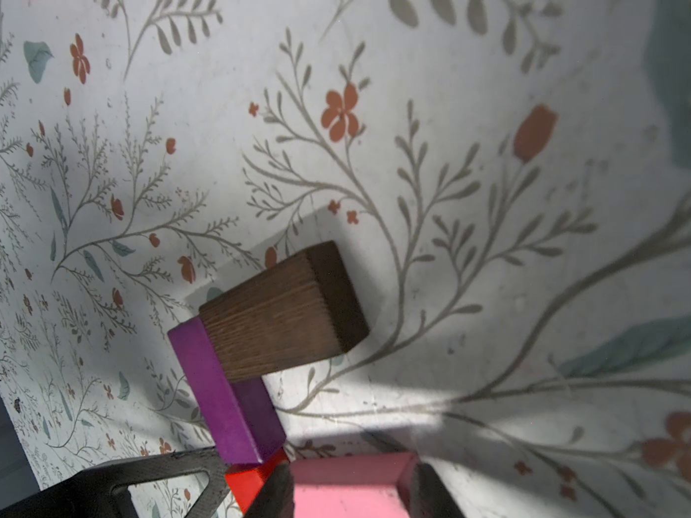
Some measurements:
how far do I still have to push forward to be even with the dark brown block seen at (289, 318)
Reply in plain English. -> Something like 1.9cm.
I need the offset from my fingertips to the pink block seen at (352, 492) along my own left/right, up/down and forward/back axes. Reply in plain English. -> 0.2cm left, 0.7cm down and 0.1cm forward to get there.
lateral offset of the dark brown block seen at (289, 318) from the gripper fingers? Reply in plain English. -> Probably 2.0cm left.
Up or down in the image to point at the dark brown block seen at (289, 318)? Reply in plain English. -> The gripper should go up.
